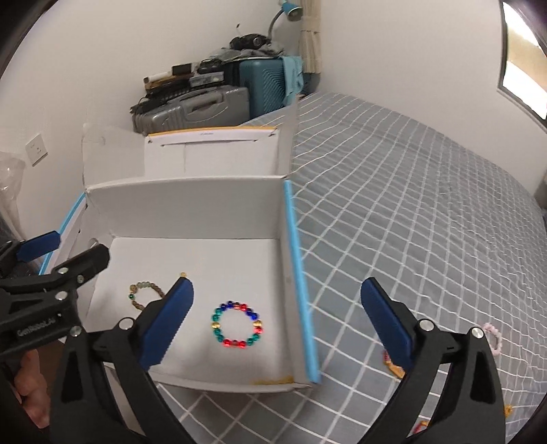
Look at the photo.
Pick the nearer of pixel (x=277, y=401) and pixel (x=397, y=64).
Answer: pixel (x=277, y=401)
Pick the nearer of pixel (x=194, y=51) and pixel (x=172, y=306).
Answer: pixel (x=172, y=306)
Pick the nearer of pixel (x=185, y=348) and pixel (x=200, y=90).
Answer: pixel (x=185, y=348)
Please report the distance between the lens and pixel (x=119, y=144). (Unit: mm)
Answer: 325 mm
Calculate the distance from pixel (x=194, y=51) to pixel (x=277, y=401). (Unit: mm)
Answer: 1146 mm
